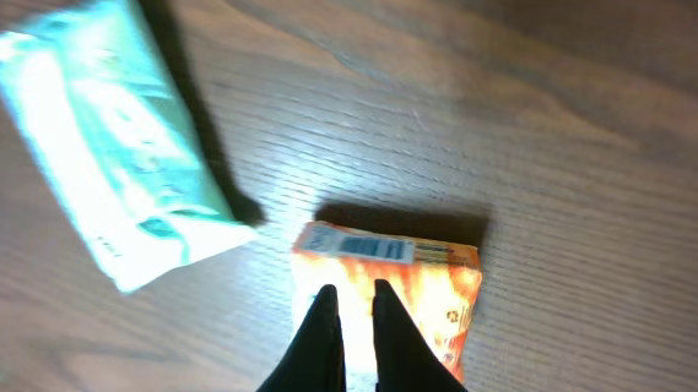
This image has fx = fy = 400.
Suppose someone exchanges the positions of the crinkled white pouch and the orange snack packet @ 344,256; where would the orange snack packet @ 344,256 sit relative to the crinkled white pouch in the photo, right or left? left
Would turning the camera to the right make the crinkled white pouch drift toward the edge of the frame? yes
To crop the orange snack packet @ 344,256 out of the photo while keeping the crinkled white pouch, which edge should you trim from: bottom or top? bottom
